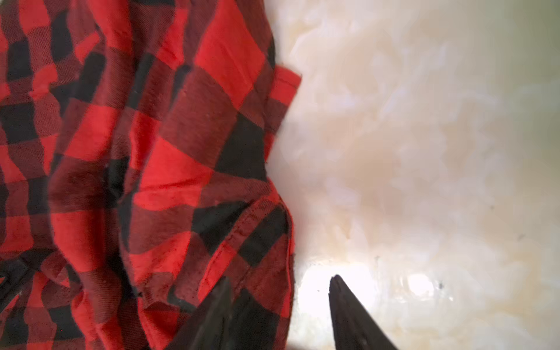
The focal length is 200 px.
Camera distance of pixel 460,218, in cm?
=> 11.8 centimetres
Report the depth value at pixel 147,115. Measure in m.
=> 0.141 metres
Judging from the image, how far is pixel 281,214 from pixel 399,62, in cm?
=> 11.8 centimetres
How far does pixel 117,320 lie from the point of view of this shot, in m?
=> 0.154 metres
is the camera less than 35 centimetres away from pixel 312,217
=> yes
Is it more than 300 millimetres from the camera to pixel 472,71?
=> no
